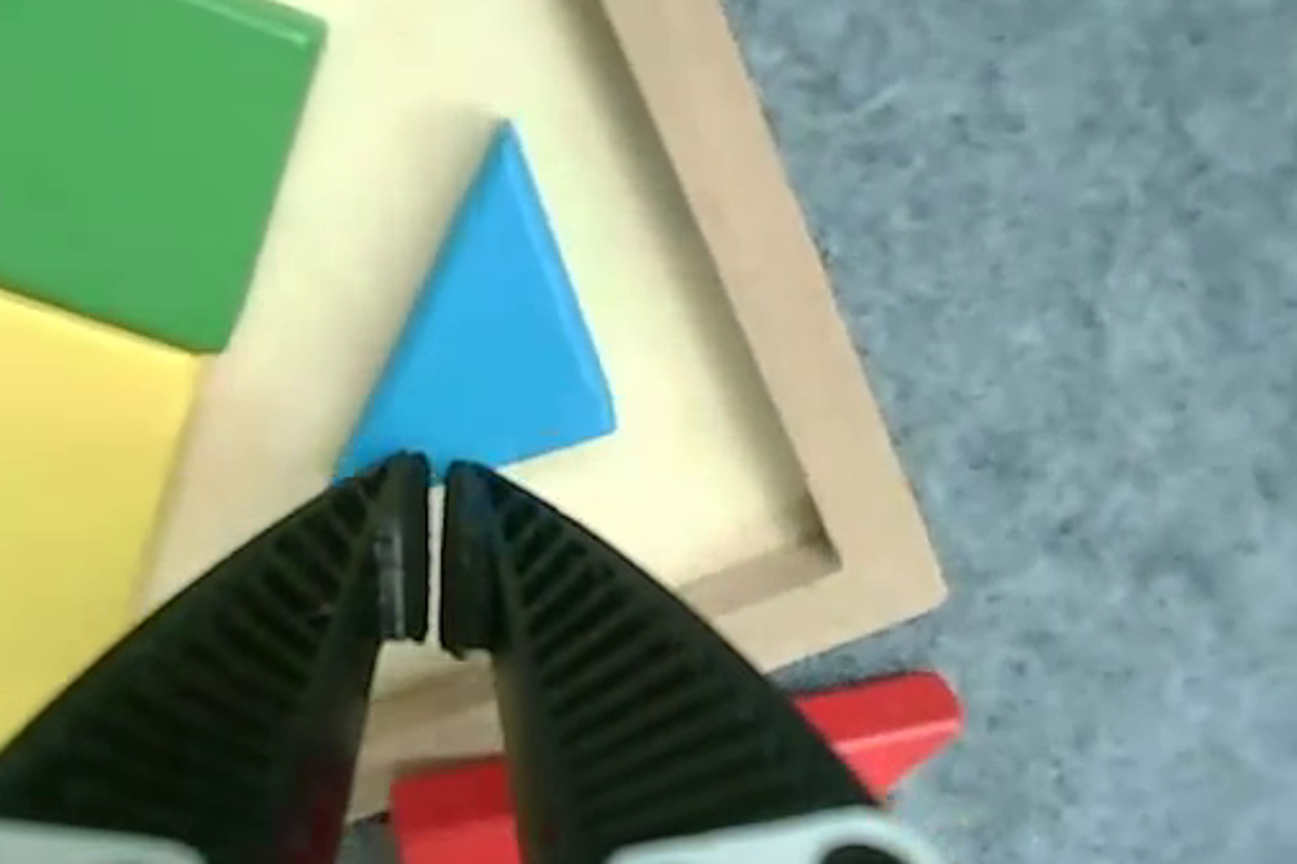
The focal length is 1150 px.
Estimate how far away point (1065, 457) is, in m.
0.13
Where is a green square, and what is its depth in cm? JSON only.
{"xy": [103, 103], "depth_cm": 10.9}
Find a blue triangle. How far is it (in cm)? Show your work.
Position in the image: (490, 380)
Endpoints: (420, 297), (605, 385)
Apparent span = sqrt((605 - 420)^2 + (385 - 297)^2) = 205 px
Real span: about 2.2 cm
Depth = focal length * real span / apparent span = 1150 * 2.2 / 205 = 12.3 cm
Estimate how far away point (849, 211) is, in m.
0.12
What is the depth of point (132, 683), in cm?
8.8
